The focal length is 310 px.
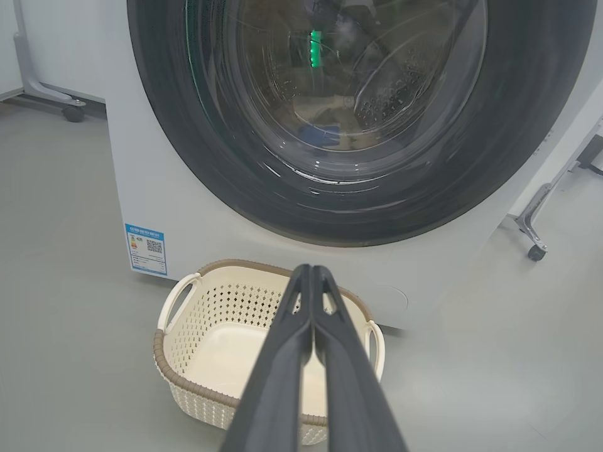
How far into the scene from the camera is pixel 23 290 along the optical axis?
50.2 centimetres

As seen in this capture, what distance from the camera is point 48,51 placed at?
2.759 feet

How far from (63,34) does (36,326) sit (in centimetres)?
78.5

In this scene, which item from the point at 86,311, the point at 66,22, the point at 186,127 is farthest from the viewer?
the point at 66,22

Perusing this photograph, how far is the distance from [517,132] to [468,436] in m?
0.523

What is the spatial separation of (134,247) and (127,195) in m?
0.097

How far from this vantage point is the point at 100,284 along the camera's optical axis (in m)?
0.556

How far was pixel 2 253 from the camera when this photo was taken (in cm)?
54.5

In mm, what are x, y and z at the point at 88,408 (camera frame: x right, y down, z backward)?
(-289, 248, -397)

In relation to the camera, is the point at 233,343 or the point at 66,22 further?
the point at 66,22

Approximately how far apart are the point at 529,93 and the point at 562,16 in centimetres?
6.6

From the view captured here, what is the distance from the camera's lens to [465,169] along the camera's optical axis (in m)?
0.362

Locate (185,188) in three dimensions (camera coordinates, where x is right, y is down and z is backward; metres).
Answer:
(-0.164, -0.053, -0.438)

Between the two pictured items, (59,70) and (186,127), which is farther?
(59,70)

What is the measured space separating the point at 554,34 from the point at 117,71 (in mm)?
445

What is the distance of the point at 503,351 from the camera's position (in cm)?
71.4

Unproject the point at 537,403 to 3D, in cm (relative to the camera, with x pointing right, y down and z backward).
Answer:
(50.9, 38.3, -61.0)

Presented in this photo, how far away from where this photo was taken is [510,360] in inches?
27.44

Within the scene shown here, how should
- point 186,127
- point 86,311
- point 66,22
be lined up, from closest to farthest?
point 186,127
point 86,311
point 66,22

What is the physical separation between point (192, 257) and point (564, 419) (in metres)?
0.826

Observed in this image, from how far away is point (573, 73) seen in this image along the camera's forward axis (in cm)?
27.1

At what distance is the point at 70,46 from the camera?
2.710ft

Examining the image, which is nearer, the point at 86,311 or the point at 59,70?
the point at 86,311
